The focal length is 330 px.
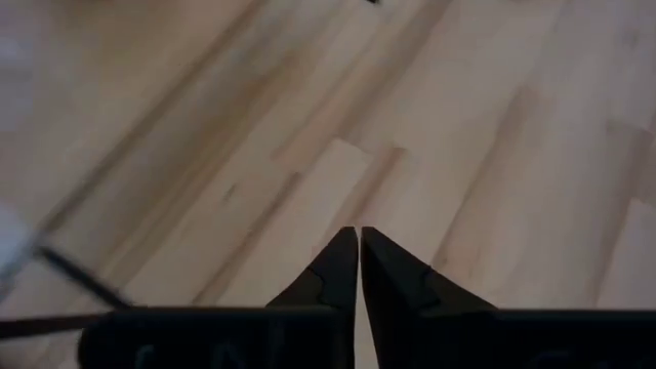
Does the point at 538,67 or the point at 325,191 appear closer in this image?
the point at 325,191

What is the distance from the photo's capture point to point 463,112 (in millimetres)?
339

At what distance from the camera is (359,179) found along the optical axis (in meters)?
0.311

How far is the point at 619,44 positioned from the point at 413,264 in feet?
1.545

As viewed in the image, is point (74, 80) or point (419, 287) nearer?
point (419, 287)

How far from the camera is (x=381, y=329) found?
0.254 feet

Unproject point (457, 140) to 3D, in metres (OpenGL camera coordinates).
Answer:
(0.127, 0.047, -0.329)

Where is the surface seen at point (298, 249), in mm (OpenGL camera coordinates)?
(-27, -53, -289)

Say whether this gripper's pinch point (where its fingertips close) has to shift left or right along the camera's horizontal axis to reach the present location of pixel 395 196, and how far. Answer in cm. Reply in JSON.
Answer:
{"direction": "right", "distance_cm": 5.0}

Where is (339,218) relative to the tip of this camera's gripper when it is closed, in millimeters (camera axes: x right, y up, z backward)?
(-1, -8, -189)

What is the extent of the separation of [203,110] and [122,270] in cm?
16.1

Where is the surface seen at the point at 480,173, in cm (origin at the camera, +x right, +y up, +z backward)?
(14.5, 1.4, -32.0)

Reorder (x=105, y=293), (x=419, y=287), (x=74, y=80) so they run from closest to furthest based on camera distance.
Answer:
(x=419, y=287)
(x=105, y=293)
(x=74, y=80)

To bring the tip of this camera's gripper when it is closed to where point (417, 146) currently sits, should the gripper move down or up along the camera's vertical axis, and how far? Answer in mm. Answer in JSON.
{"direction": "up", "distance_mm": 60}

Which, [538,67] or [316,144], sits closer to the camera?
[316,144]

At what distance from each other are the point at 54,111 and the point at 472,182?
1.331 ft

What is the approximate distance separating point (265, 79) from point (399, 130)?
145 mm

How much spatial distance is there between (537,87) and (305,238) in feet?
0.966

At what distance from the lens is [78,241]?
0.280 metres

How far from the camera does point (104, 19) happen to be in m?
0.349

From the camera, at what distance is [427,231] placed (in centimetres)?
30.0

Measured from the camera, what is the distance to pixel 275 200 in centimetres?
30.1

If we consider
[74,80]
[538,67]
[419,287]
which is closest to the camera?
[419,287]

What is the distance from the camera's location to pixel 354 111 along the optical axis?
333 mm

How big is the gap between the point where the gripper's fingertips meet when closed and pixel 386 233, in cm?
19.3

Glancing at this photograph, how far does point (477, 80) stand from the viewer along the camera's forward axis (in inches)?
13.85

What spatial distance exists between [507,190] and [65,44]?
1.535ft
